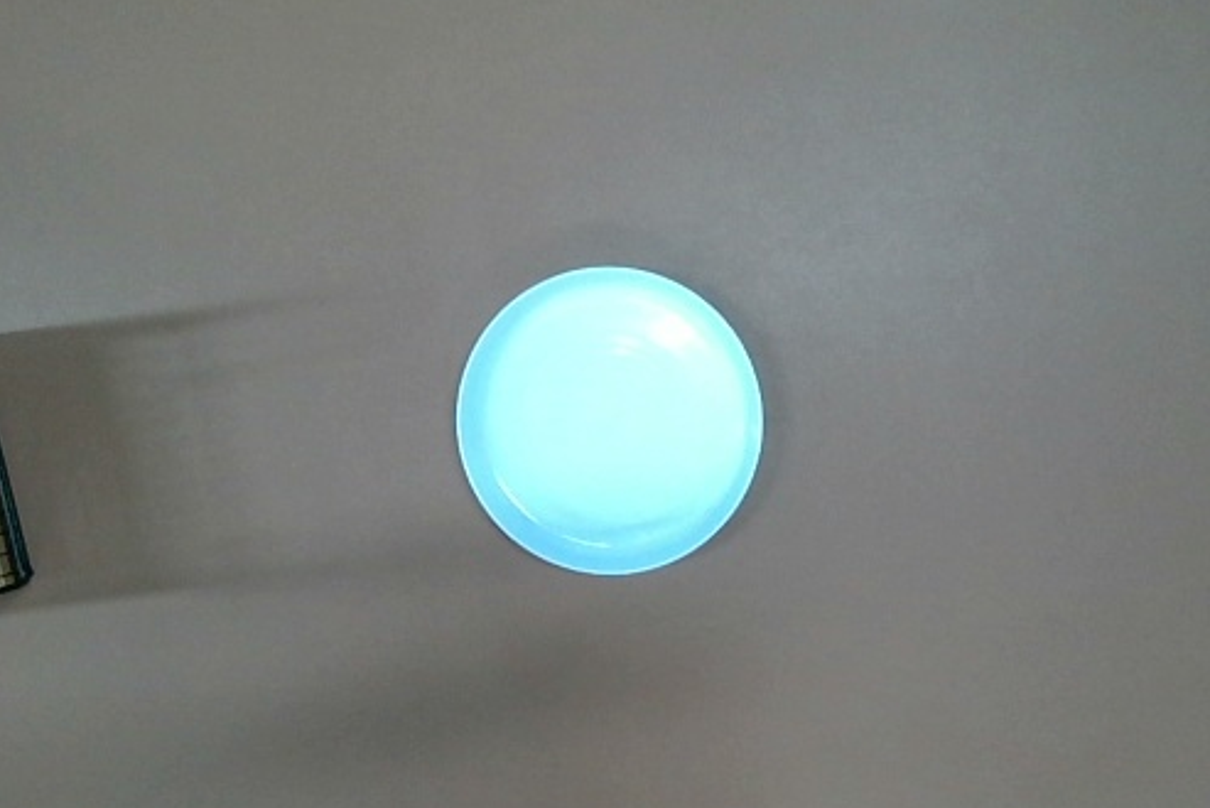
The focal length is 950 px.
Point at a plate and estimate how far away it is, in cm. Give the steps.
Pixel: (612, 423)
Opposite edges: (608, 266), (608, 575)
Apparent size = 575 - 266 = 309 px
Real size ≈ 18.8 cm
Depth = focal length × real size / apparent size = 950 × 18.8 / 309 = 57.8 cm
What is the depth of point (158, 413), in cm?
59.3
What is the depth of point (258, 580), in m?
0.611
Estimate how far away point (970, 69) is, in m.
0.547
